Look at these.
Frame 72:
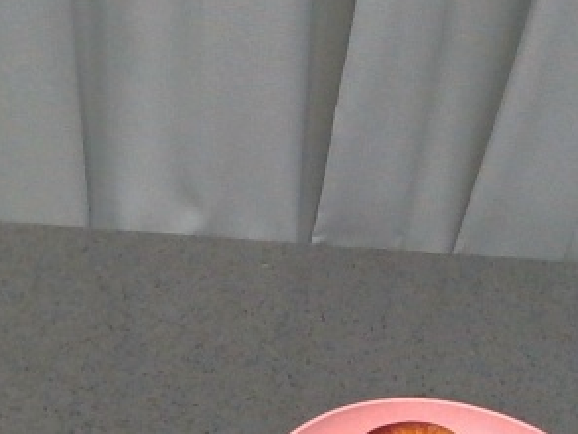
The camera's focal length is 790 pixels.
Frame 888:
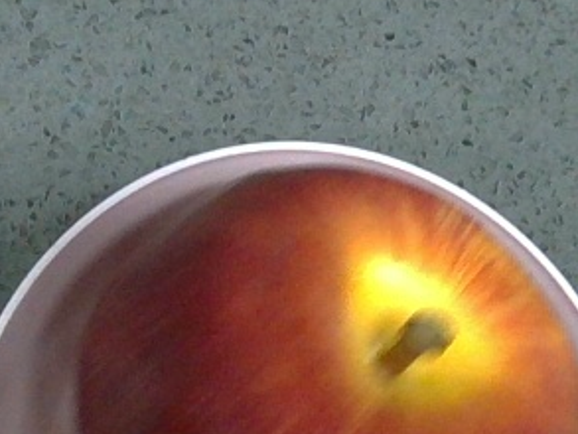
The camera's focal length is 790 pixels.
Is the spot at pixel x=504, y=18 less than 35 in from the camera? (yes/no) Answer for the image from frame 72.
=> yes
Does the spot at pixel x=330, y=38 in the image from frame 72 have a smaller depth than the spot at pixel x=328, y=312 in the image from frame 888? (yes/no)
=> no
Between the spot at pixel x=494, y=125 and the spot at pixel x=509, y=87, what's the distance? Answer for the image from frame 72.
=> 1.4 in
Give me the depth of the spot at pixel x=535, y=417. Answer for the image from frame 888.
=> 4.1 in
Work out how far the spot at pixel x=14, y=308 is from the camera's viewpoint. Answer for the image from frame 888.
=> 4.6 in
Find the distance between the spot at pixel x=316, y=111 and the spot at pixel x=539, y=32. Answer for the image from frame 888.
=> 3.0 in
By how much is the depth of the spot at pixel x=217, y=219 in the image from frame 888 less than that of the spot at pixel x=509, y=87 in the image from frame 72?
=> 20.9 in
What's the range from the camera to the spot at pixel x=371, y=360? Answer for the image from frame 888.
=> 3.9 in
